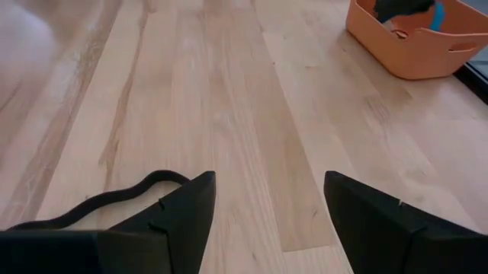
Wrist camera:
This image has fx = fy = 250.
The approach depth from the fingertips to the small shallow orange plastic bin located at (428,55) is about 253 mm.
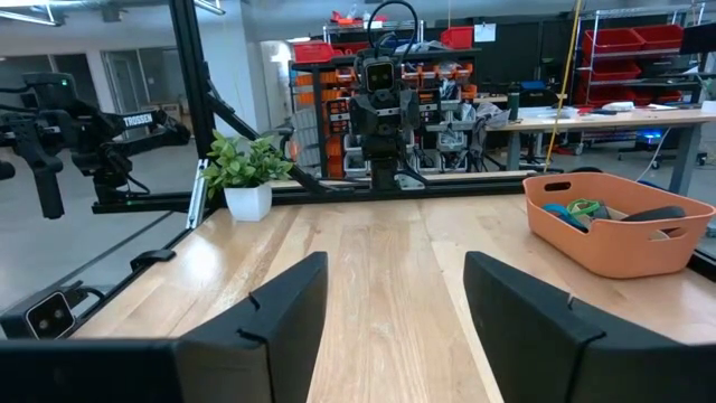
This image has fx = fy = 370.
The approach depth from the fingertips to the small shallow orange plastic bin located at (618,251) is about 268 mm.
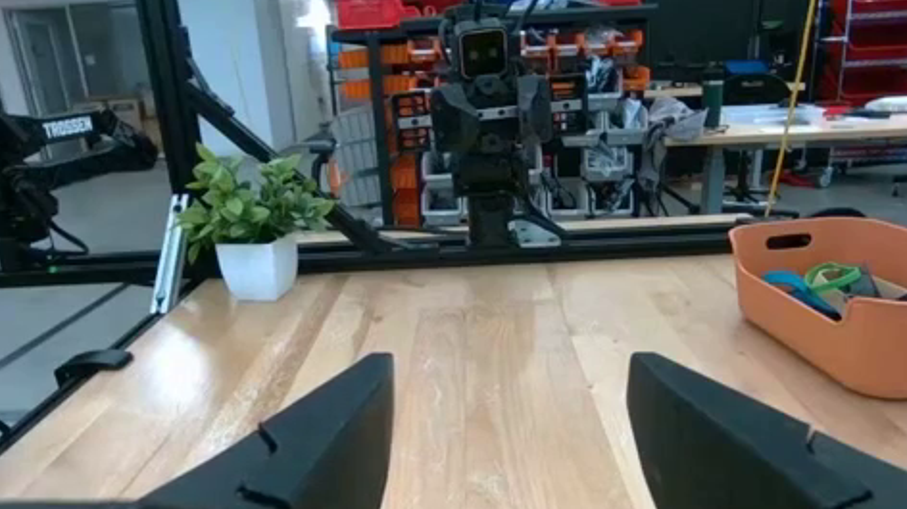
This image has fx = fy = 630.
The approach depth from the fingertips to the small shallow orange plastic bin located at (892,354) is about 268 mm.
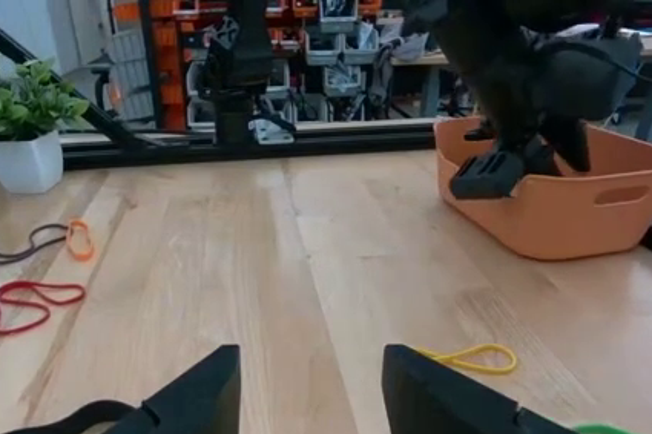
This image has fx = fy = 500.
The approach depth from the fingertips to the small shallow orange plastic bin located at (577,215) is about 286 mm.
